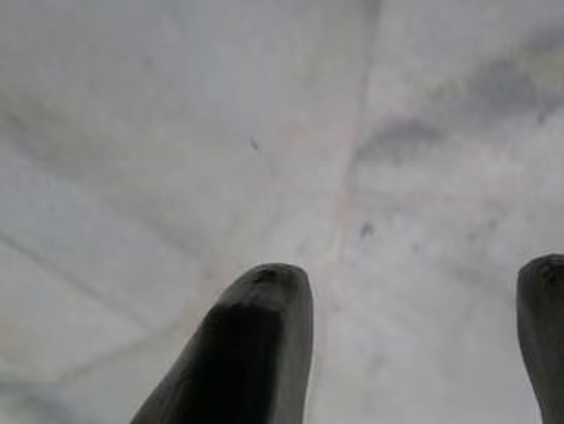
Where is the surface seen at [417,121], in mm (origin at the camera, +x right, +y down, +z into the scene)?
(129, -85, 588)

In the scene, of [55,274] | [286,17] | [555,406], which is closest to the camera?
[555,406]

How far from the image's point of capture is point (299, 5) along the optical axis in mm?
552

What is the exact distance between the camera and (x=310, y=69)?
573 millimetres

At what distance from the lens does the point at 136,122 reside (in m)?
0.60

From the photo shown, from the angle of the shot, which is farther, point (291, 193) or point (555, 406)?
point (291, 193)

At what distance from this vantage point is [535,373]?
0.298ft

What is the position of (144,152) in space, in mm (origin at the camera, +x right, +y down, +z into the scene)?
(-127, -55, 616)

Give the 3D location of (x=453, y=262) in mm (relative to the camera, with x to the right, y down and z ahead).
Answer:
(183, 53, 653)

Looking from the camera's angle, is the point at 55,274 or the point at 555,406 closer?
the point at 555,406

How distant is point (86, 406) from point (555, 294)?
763 millimetres

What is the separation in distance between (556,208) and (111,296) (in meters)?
0.47

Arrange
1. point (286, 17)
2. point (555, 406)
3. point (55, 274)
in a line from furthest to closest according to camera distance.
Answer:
point (55, 274), point (286, 17), point (555, 406)

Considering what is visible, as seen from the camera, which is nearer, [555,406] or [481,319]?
[555,406]

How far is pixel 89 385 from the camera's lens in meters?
0.75

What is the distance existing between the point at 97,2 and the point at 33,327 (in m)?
0.35

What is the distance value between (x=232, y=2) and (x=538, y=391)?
20.22 inches

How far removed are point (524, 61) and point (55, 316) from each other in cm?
54.2

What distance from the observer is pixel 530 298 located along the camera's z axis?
91mm

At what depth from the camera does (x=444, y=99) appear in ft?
1.90

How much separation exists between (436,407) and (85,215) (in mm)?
459

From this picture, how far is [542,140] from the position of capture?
1.934ft

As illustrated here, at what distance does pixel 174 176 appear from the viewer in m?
0.62
